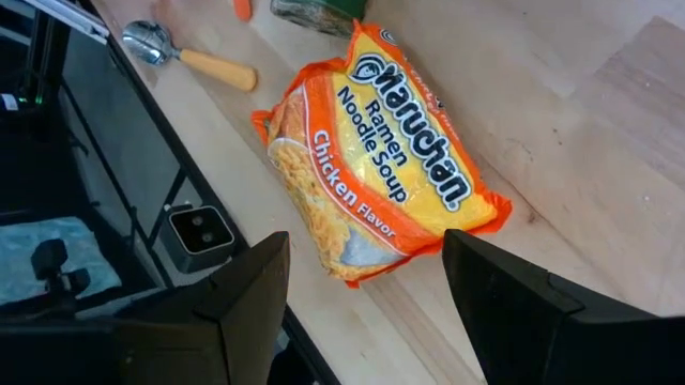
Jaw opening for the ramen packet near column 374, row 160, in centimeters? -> Roughly 9.8 cm
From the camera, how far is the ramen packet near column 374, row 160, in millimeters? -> Roughly 182 mm
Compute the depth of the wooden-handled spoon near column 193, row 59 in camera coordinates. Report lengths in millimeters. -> Roughly 313 mm
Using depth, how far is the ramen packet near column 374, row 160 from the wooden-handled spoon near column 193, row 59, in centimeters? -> Roughly 22.5 cm
